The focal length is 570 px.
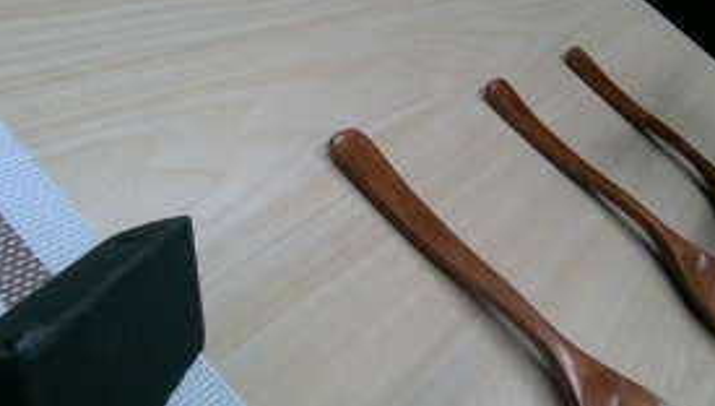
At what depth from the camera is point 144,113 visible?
0.619 feet

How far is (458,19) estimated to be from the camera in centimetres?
31.2

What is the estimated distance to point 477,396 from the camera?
0.167m

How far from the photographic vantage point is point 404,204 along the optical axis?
0.652ft

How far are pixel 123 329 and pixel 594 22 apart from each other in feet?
1.335

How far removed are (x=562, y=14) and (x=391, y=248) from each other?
27.3cm

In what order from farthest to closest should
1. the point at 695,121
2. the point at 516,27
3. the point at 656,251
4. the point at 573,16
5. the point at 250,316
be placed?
the point at 573,16
the point at 695,121
the point at 516,27
the point at 656,251
the point at 250,316

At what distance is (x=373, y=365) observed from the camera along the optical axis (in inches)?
6.36

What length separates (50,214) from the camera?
0.511 feet

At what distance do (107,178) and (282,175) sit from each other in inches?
2.03

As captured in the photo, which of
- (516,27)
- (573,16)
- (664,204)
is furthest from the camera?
(573,16)

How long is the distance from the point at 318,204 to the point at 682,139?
0.761 ft

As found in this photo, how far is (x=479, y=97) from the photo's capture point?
27.0 centimetres

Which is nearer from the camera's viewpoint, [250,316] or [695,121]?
[250,316]

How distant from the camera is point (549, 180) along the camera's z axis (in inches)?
9.80

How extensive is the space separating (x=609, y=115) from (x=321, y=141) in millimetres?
190

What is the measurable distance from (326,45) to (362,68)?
0.019 m

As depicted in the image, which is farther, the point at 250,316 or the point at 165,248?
the point at 250,316

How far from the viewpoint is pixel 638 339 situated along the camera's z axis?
20.7cm

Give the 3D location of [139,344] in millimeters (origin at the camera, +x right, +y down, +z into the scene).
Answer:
(-28, 18, 77)

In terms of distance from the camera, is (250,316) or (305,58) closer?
(250,316)

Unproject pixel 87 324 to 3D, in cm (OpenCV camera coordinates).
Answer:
(-2.9, 1.3, 6.6)

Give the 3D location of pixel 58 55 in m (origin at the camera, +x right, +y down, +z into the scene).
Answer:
(-0.094, -0.047, 0.190)
